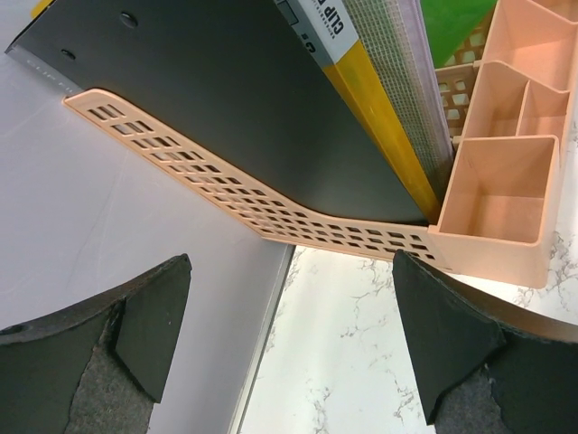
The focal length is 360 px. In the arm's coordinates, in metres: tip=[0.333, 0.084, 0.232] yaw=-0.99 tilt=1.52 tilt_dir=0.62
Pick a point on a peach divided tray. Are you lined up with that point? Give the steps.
Peach divided tray: pixel (533, 112)
Going straight down, the gripper lands at: (433, 367)
Offset right in the picture ≈ 0.145 m
Offset up in the picture ≈ 0.187 m
Picture right, in the arm's axes = (cos(yaw), sin(yaw)) = (cos(-0.99), sin(-0.99)) = (0.549, -0.836)
Picture up, in the arm's axes = (-sin(yaw), cos(yaw)) = (0.836, 0.549)
Move = offset right * picture right + offset up * picture up = 0.145 * (0.549, -0.836) + 0.187 * (0.836, 0.549) = (0.236, -0.019) m
Goal = tip + move = (0.333, 0.084) + (0.236, -0.019) = (0.569, 0.065) m
Length of the move = sqrt(0.236^2 + (-0.019)^2) = 0.237 m
Lined up (within 0.02 m)? 0.237 >= 0.02, so no
